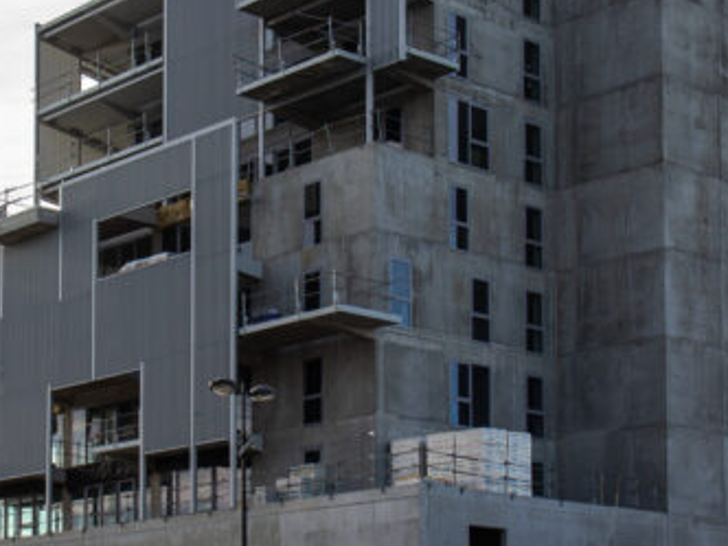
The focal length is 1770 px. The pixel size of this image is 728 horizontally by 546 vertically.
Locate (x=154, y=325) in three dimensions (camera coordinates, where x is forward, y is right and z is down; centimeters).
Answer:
(5891, -701, 176)

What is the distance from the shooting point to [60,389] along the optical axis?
62.9m

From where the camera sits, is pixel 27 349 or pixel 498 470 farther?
pixel 27 349

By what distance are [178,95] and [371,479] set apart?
17.6 m

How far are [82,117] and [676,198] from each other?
25.6 meters

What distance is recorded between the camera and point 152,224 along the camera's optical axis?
62.2 meters

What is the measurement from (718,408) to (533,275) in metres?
7.81

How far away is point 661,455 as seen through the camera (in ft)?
185

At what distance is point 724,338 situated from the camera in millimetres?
58956

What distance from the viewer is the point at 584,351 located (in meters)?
59.9

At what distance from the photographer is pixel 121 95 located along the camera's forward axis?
68.5 m

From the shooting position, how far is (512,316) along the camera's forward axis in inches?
2357

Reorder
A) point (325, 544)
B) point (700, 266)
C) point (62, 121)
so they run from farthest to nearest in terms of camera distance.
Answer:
point (62, 121)
point (700, 266)
point (325, 544)

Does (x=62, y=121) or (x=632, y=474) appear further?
(x=62, y=121)

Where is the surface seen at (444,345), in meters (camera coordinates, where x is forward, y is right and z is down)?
(57.25, 2.58, 2.34)

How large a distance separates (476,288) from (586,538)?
10.8m

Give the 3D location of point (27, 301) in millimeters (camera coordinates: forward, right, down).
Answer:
(65014, -12462, 1048)

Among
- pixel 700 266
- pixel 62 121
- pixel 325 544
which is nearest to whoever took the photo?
pixel 325 544

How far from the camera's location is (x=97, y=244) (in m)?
62.6

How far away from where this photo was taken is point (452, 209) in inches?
2300

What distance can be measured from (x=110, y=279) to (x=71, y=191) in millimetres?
4500

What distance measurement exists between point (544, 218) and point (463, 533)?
1703 cm

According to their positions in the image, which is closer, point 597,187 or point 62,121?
point 597,187
